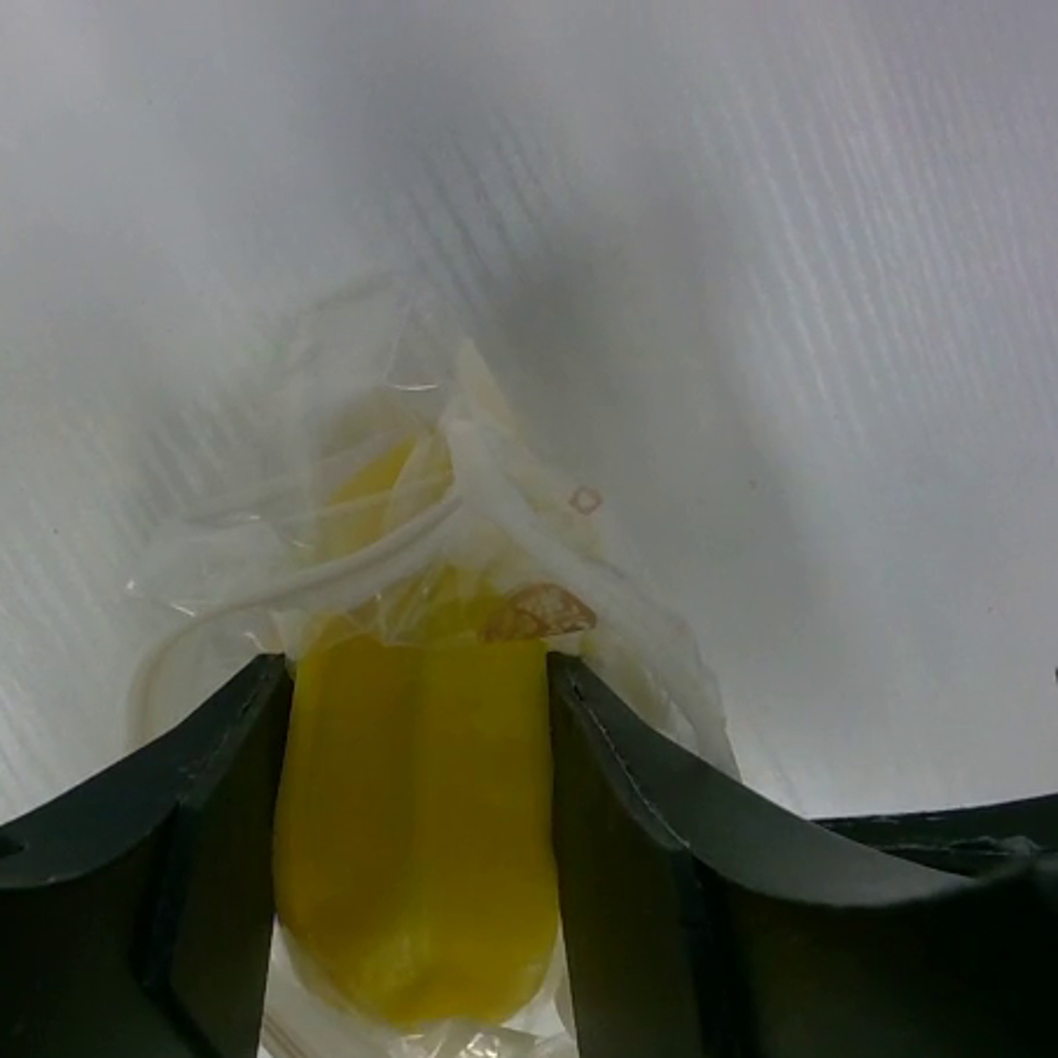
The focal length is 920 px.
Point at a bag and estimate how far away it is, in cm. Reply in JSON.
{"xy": [395, 547], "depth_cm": 13.4}
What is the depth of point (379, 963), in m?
0.126
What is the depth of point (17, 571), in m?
0.167
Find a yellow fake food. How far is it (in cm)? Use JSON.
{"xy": [412, 823], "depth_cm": 12.7}
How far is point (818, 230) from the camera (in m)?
0.173
